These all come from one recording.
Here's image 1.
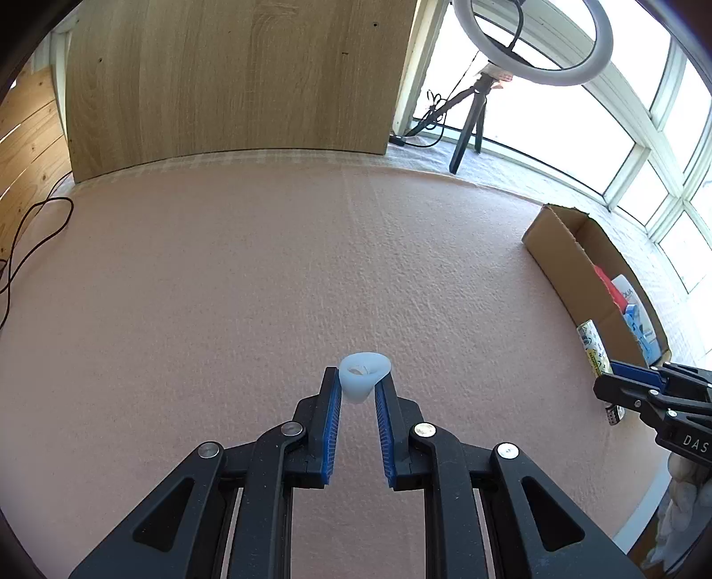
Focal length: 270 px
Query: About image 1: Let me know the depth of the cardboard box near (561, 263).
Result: 0.252 m
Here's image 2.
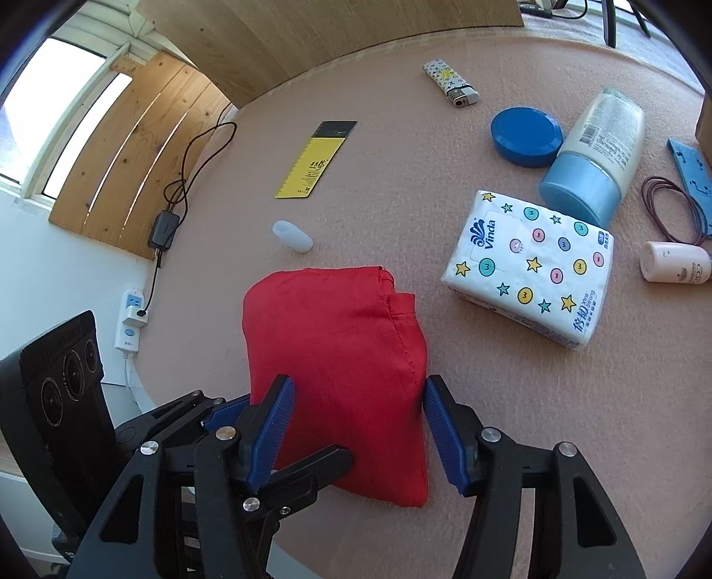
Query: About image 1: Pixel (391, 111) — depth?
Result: 0.322 m
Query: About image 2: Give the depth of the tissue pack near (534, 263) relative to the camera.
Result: 0.097 m
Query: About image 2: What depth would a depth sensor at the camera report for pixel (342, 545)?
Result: 0.134 m
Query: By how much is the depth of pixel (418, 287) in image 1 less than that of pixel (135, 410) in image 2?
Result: 0.157 m
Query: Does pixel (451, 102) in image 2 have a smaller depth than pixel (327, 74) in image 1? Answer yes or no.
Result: yes
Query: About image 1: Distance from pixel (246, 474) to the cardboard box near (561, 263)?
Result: 0.343 m
